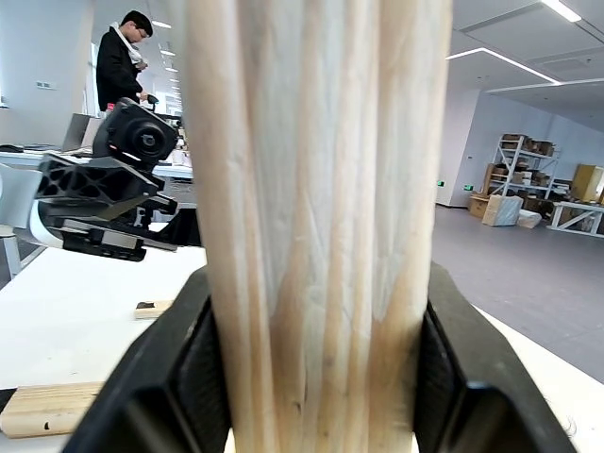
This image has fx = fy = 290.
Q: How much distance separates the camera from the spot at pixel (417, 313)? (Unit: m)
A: approximately 0.062 m
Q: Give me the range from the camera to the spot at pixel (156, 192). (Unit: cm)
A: approximately 16.7 cm
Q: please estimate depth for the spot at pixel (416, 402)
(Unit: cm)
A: approximately 6.7 cm
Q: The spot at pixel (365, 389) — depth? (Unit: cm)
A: approximately 6.5 cm
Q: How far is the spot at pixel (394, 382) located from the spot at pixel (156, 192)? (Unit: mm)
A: approximately 161 mm
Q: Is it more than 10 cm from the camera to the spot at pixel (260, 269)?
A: no
